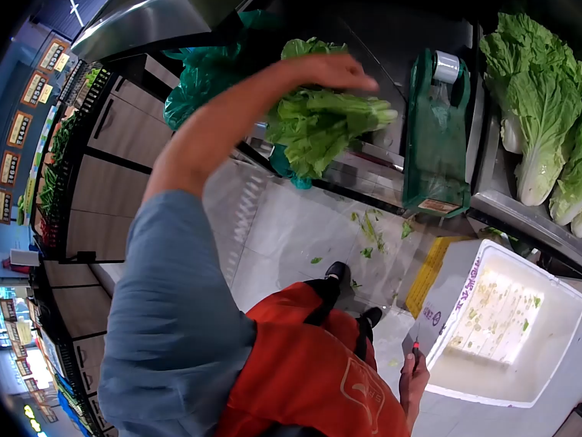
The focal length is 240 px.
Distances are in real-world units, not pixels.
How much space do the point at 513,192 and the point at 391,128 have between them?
12.48 inches

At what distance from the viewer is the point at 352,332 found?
475 mm

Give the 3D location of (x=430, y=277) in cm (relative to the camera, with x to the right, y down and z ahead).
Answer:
(64.4, 27.5, 93.1)

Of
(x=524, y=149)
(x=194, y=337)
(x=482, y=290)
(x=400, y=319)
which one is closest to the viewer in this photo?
(x=194, y=337)

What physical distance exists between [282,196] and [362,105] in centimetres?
100.9

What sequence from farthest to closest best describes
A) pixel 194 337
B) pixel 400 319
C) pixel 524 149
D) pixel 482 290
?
pixel 400 319
pixel 482 290
pixel 524 149
pixel 194 337

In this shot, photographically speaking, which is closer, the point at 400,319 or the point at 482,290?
the point at 482,290

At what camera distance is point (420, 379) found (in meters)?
0.351

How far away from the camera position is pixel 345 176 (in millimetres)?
1250

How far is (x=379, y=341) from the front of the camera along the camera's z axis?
3.521ft

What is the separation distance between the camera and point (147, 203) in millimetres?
209

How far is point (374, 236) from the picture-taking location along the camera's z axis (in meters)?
1.185

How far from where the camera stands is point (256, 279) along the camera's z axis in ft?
4.218

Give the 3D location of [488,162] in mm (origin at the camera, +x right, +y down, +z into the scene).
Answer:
(394, -119, 340)

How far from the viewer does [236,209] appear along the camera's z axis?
4.639 feet

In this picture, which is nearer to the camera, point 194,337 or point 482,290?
point 194,337

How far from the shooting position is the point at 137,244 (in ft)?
0.583

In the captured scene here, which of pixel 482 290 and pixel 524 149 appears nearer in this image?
pixel 524 149

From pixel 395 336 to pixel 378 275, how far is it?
36.1 cm

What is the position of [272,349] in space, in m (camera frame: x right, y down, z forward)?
(-0.022, 0.131, 0.211)

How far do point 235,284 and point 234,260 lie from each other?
0.138 m

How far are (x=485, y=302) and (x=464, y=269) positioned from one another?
0.359 m

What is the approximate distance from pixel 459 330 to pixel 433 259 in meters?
0.404
